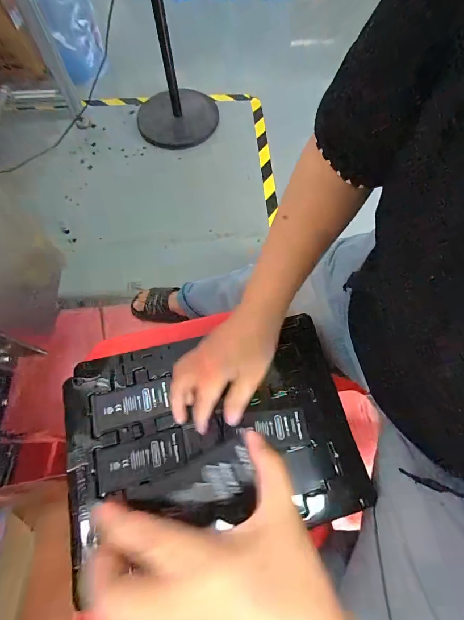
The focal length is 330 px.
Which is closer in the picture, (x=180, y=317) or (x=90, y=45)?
(x=180, y=317)

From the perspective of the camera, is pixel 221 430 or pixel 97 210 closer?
pixel 221 430

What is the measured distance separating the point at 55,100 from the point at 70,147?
0.609 feet

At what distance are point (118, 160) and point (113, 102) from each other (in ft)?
1.101

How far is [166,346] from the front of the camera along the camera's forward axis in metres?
0.465

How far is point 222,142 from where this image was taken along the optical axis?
1.279 metres

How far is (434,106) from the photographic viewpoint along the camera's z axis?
0.224 m

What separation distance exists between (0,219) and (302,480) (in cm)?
113.2

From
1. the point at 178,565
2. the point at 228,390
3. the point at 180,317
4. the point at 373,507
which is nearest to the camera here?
the point at 178,565

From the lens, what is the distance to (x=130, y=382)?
43.2 cm

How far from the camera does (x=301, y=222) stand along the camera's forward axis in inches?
12.53

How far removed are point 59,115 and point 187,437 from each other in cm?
145.2

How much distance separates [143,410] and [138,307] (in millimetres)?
595

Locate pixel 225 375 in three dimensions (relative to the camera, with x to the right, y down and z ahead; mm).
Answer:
(-6, 62, 325)

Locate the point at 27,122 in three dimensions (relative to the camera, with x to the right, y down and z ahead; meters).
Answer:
(-0.863, -0.792, 1.299)

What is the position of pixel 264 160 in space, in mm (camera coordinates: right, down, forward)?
(131, -598, 1238)

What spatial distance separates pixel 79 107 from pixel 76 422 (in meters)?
1.608

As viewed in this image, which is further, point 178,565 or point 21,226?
point 21,226

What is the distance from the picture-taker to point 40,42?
123.0 cm

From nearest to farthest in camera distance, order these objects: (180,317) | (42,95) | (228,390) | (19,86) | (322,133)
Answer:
(322,133) < (228,390) < (180,317) < (42,95) < (19,86)

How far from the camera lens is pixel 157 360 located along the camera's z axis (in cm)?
44.9

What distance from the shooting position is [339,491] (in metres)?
0.403

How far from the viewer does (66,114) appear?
4.200 ft
